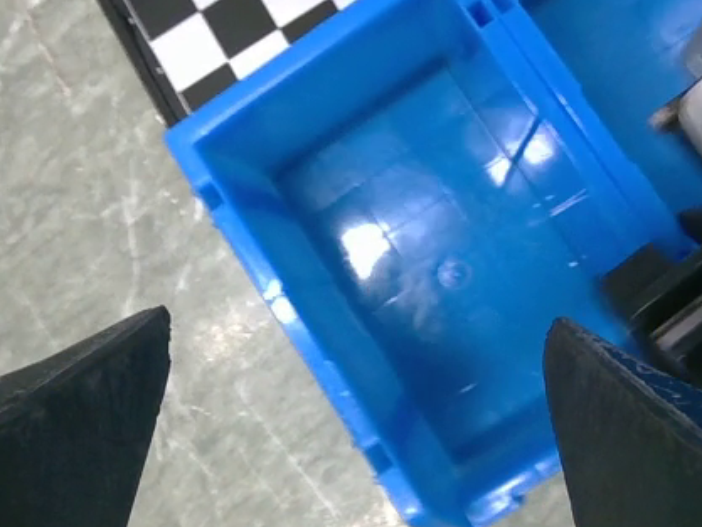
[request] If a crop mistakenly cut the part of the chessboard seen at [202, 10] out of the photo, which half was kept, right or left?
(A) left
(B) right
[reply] B
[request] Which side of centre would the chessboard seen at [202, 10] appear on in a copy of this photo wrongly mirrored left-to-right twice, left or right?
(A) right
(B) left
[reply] B
